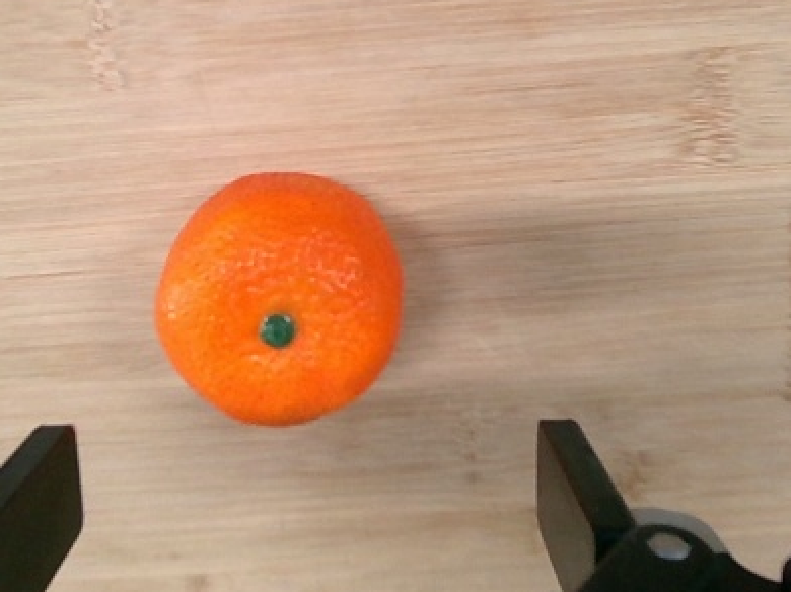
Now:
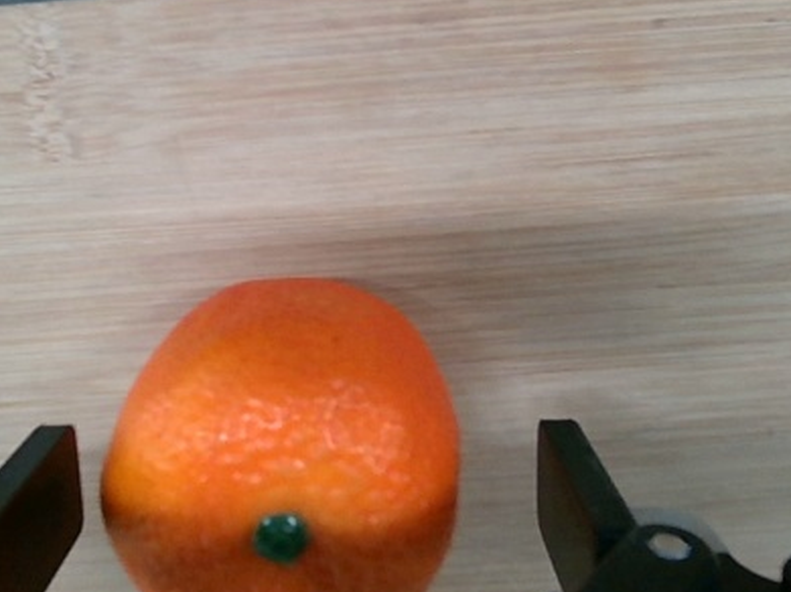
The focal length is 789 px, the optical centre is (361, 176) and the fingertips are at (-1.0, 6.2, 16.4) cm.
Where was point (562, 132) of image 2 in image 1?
[481, 68]
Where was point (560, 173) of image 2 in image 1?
[479, 98]
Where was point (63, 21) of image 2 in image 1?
out of view
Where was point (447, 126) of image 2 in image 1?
[396, 64]
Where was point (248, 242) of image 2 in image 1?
[252, 150]
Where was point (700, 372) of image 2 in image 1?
[583, 245]
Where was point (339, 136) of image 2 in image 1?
[318, 72]
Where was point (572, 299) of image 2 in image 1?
[489, 191]
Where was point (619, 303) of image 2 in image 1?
[523, 194]
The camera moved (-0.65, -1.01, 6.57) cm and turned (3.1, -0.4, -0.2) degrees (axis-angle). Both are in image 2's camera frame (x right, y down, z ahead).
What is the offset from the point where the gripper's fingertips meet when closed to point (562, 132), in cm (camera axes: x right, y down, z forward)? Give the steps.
In image 1: (481, 68)
Lens distortion: small
Without the rotation = (481, 68) rotated by (-3.1, 0.4, 0.2) degrees = (486, 112)
Shift in x = 486 - 562 = -76 px
Pixels from centre = 486 - 361 = 125 px
Depth = (focal length * move right - pixels from centre * move ahead) / shift = (789 * (-0.65) - 125 * 6.57) / (-76) = (-512.85 - 821.25) / (-76) = -1334.1 / (-76) = 17.6 cm
Right of the camera = (x - centre x) * depth / focal length = (562 - 361) * 17.6 / 789 = 4.5 cm
Down from the camera = (y - centre y) * depth / focal length = (132 - 176) * 17.6 / 789 = -1.0 cm
From the fingertips = (right, down, depth) - fingertips = (4.5, -1.0, 17.6) - (-1.0, 6.2, 16.4) = (5.5, -7.2, 1.2) cm
Between the fingers? no
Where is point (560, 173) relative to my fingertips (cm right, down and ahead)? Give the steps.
In image 1: (479, 98)
Lens distortion: small
Without the rotation = (479, 98) rotated by (-3.1, 0.4, 0.2) degrees = (484, 141)
Shift in x = 484 - 560 = -76 px
Pixels from centre = 484 - 361 = 123 px
Depth = (focal length * move right - pixels from centre * move ahead) / shift = (789 * (-0.65) - 123 * 6.57) / (-76) = (-512.85 - 808.11) / (-76) = -1320.96 / (-76) = 17.4 cm
Right of the camera = (x - centre x) * depth / focal length = (560 - 361) * 17.4 / 789 = 4.4 cm
Down from the camera = (y - centre y) * depth / focal length = (173 - 176) * 17.4 / 789 = -0.1 cm
From the fingertips = (right, down, depth) - fingertips = (4.4, -0.1, 17.4) - (-1.0, 6.2, 16.4) = (5.4, -6.3, 1.0) cm
Between the fingers? no
